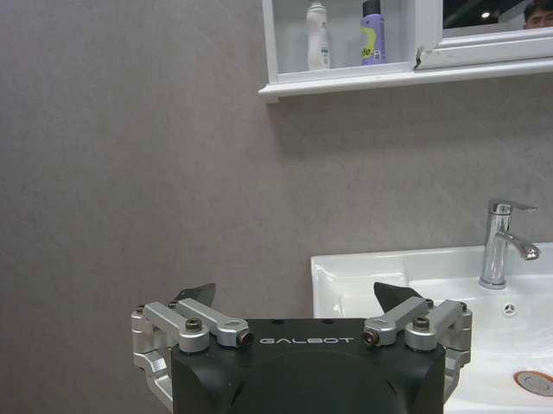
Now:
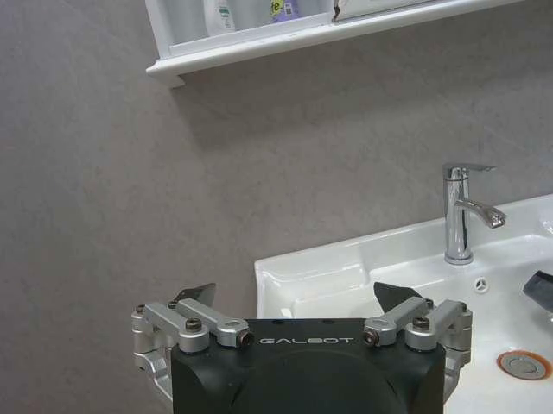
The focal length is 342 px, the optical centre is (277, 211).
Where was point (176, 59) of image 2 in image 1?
[282, 86]
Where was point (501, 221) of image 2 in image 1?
[535, 255]
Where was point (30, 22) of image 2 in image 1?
[168, 41]
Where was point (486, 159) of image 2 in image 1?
[531, 200]
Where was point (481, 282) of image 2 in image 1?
[510, 306]
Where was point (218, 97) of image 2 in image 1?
[304, 116]
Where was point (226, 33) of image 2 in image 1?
[324, 69]
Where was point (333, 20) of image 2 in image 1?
[414, 69]
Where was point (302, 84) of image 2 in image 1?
[376, 114]
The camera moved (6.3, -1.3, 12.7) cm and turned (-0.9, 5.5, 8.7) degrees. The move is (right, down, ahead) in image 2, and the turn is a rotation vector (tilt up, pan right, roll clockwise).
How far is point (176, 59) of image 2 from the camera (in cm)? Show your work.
Match in image 1: (282, 86)
Lens distortion: small
With the camera's turn undone = (282, 86) rotated by (0.9, -5.5, -8.7) degrees = (230, 82)
Disparity in x = 230 - 176 = 54 px
Pixels from centre = 230 - 277 = -47 px
Depth = (focal length · move right - pixels from centre · move ahead) / disparity = (342 · 6.3 - (-47) · 12.7) / 54 = (2154.6 - (-596.9)) / 54 = 2751.5 / 54 = 51.0 cm
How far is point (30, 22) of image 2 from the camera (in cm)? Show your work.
Match in image 1: (168, 41)
Lens distortion: small
With the camera's turn undone = (168, 41) rotated by (0.9, -5.5, -8.7) degrees = (103, 49)
Disparity in x = 103 - 30 = 73 px
Pixels from centre = 103 - 277 = -174 px
Depth = (focal length · move right - pixels from centre · move ahead) / disparity = (342 · 6.3 - (-174) · 12.7) / 73 = (2154.6 - (-2209.8)) / 73 = 4364.4 / 73 = 59.8 cm
